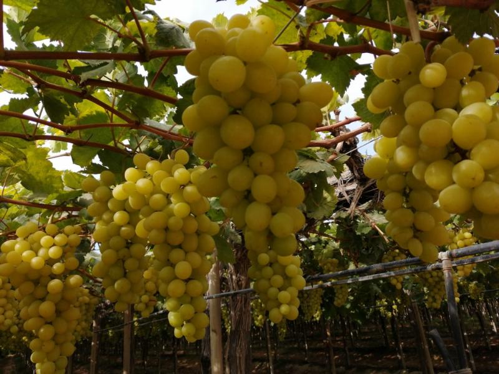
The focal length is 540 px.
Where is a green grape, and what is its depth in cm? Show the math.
Position in the image: (227, 74)
Endpoints: (211, 84), (243, 63)
Apparent size = sqrt((243 - 211)^2 + (84 - 63)^2) = 38 px
Actual size: about 2.3 cm
Depth = focal length * actual size / apparent size = 540 * 2.3 / 38 = 32.7 cm
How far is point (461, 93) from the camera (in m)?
0.322
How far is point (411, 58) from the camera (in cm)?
33.4
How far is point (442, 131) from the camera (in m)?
0.302
